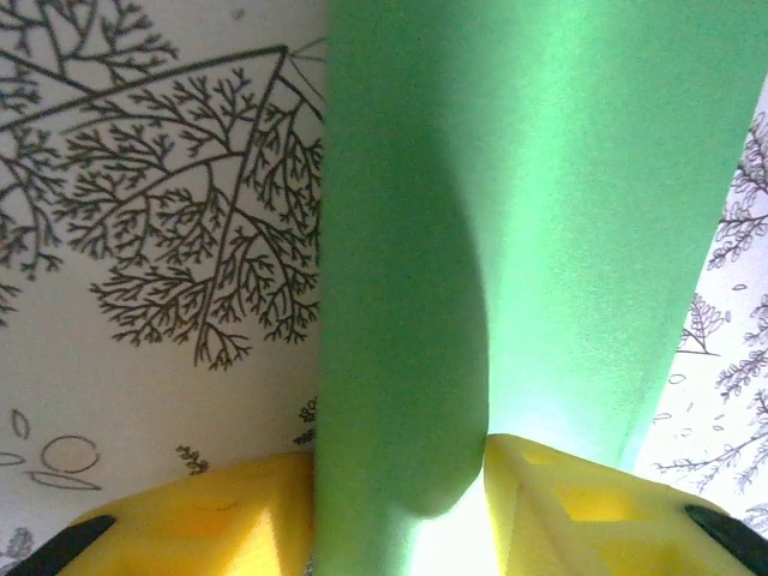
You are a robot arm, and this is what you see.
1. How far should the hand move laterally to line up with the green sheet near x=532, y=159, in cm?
Maybe 2.2 centimeters right.
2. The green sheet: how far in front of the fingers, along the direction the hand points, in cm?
Roughly 1.1 centimeters.
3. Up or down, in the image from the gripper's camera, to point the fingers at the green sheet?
It's up.
